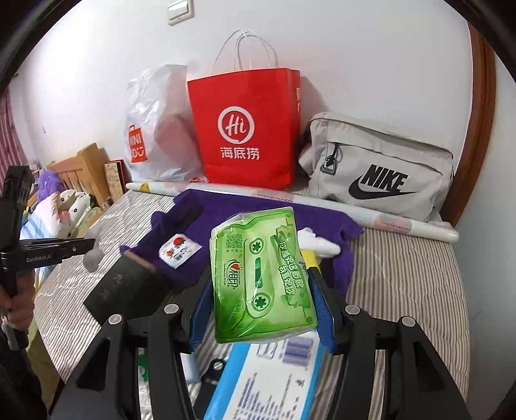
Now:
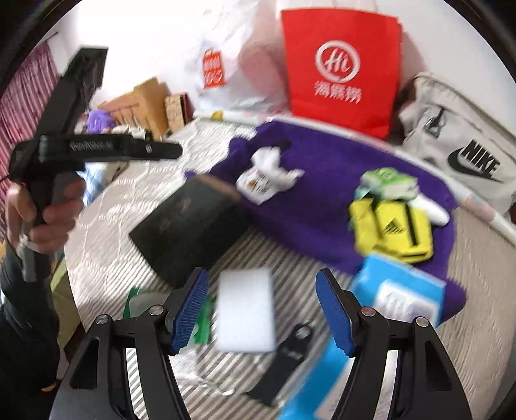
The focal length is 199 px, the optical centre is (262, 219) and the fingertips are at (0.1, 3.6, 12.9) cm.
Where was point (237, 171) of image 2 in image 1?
[160, 241]
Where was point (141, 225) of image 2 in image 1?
[91, 294]
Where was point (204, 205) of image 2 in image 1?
[133, 276]
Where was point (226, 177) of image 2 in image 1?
[149, 250]
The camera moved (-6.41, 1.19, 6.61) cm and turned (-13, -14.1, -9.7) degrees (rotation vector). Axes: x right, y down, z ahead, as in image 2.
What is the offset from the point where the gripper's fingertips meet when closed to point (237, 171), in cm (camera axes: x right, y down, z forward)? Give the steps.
Same point in image 1: (160, 241)
Lens distortion: too large to triangulate
Depth: about 30.2 cm
Right of the camera = (x - centre x) * depth / focal length = (237 - 262) * 30.2 / 199 = -3.8 cm
Down from the camera = (y - centre y) * depth / focal length = (171 - 219) * 30.2 / 199 = -7.3 cm
From the fingertips = (right, down, depth) - fingertips = (-3.8, -7.3, 30.2) - (0.1, 3.6, 12.9) = (-3.9, -10.9, 17.3) cm
Between the fingers? no
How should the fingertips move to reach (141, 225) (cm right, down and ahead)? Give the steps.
Same point in image 1: (91, 294)
Lens distortion: too large to triangulate
Depth: about 19.5 cm
Right of the camera: about -13.7 cm
Down from the camera: about 0.7 cm
From the fingertips = (right, down, depth) - fingertips = (-13.7, 0.7, 19.5) - (0.1, 3.6, 12.9) = (-13.8, -2.9, 6.6) cm
Between the fingers? no
